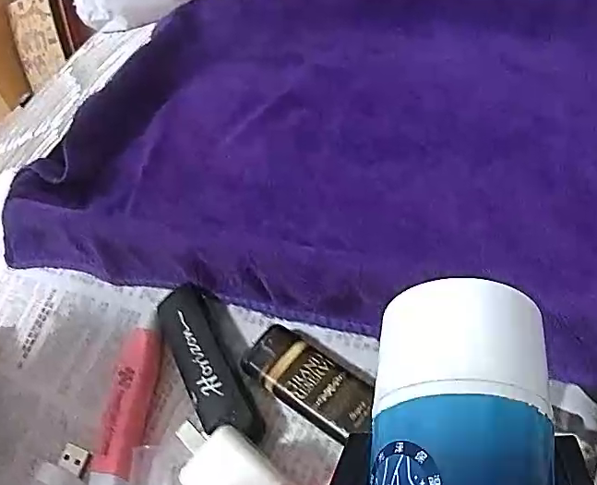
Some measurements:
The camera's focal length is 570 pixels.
<question>how far away is the point at x=60, y=30 from the camera in this shot
Measure in meters. Round it.</question>
<answer>0.79</answer>
<question>Looking at this photo, what's the depth of the point at x=362, y=221 (meters)? Round it.</question>
<answer>0.24</answer>
<question>the depth at the point at x=3, y=176 (meters)? Round it.</question>
<answer>0.41</answer>
<question>Is the point at x=33, y=352 less than 0.1 m away from where the picture was taken? Answer yes or no.</question>
<answer>no</answer>
<question>ok so the point at x=365, y=118 and the point at x=375, y=321, which one is further away from the camera in this shot</question>
<answer>point at x=365, y=118</answer>
<question>What's the depth of the point at x=563, y=197 in this frame (meters)? Round it.</question>
<answer>0.21</answer>
